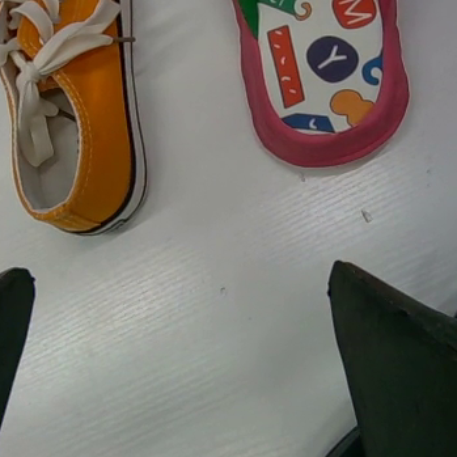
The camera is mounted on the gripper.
Which answer, right or left, is the mistaken side of the gripper where the orange sneaker sits in the camera view?

right

If the orange sneaker were slid left in the camera's view with the gripper held still, would the two get closer?

no

